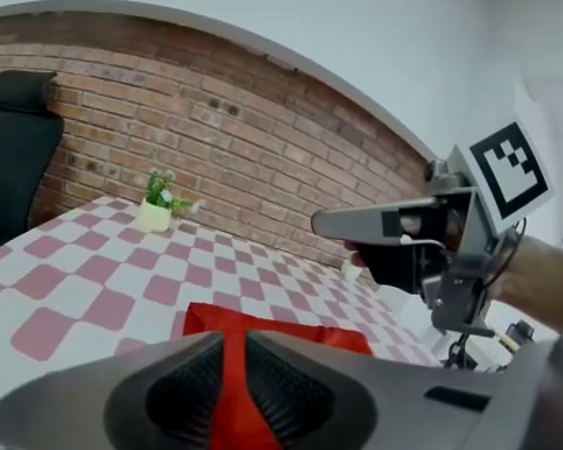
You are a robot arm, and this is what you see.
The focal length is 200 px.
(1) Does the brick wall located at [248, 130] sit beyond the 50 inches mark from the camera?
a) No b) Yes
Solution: a) No
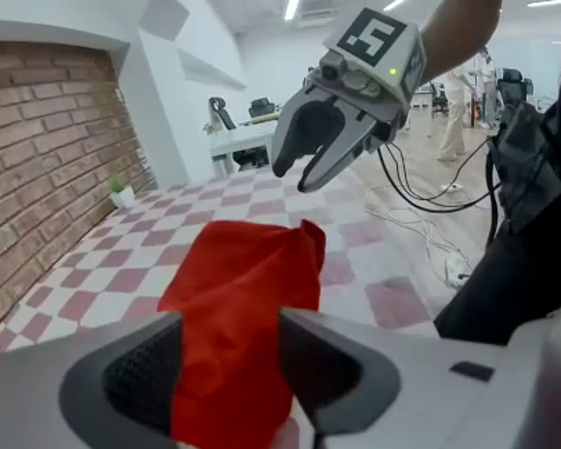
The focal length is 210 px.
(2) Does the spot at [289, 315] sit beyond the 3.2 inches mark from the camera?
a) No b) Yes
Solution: b) Yes
